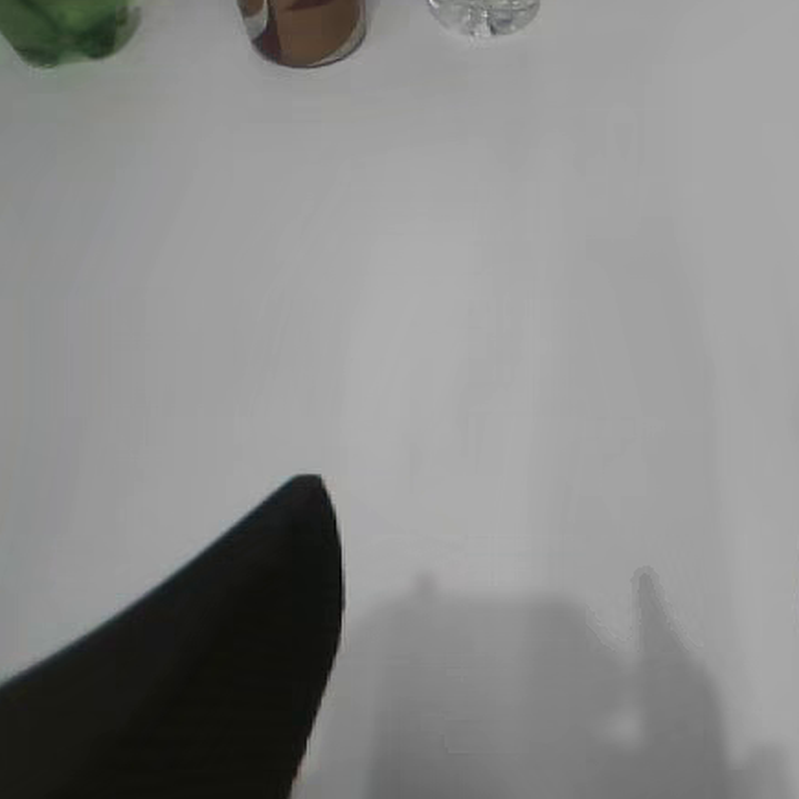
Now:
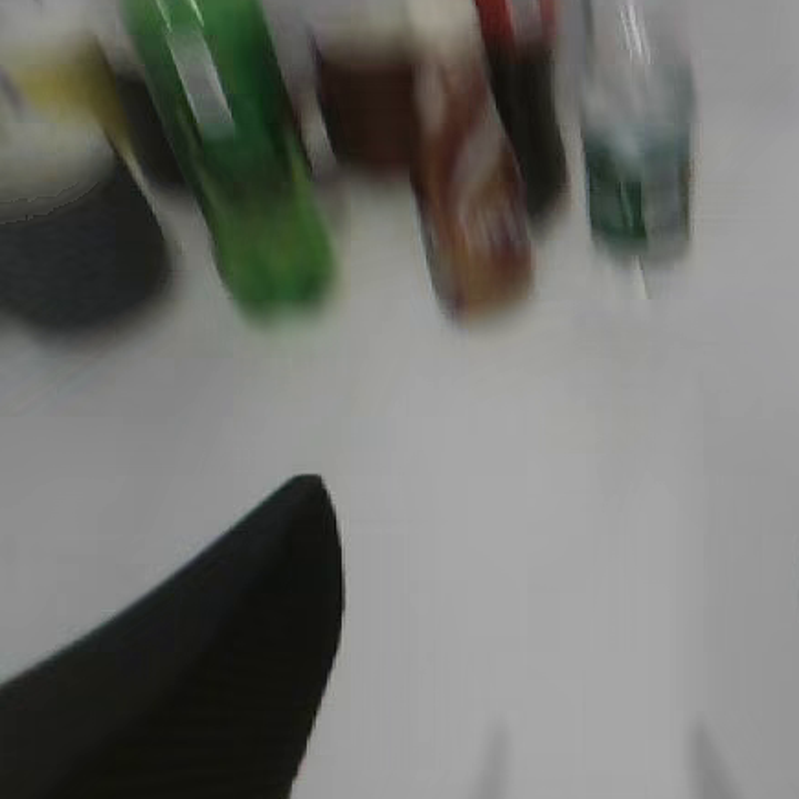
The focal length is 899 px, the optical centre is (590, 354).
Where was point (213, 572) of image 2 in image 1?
on the gripper
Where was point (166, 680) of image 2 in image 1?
on the gripper
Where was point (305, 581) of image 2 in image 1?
on the gripper
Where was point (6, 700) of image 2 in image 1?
on the gripper
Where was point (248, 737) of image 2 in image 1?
on the gripper
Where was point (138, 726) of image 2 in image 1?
on the gripper
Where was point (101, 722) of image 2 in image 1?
on the gripper
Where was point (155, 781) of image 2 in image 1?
on the gripper
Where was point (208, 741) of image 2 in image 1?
on the gripper
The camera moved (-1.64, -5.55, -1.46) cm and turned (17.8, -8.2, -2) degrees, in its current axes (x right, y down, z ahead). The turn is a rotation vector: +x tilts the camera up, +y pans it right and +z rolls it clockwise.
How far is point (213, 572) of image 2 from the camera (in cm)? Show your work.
In image 1: it moves with the camera, so can't triangulate
Depth ≈ 9.3 cm
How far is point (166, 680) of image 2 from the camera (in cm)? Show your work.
In image 1: it moves with the camera, so can't triangulate
Depth ≈ 7.6 cm
